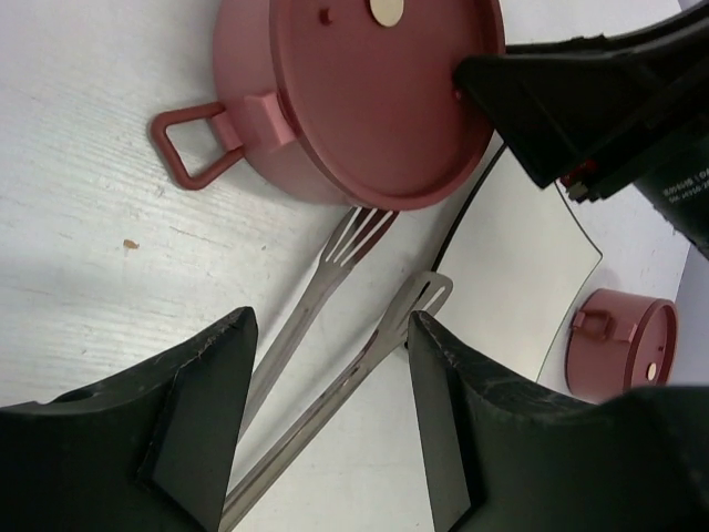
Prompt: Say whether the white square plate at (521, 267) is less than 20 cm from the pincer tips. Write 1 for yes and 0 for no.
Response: 0

